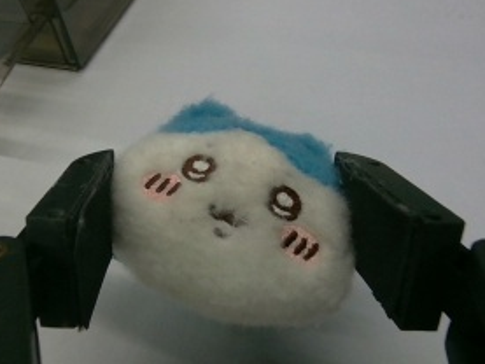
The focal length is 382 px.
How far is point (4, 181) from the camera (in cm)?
17.0
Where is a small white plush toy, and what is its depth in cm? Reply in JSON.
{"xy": [231, 226], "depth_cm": 7.4}
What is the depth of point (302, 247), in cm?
7.4
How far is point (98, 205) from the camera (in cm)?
7.7
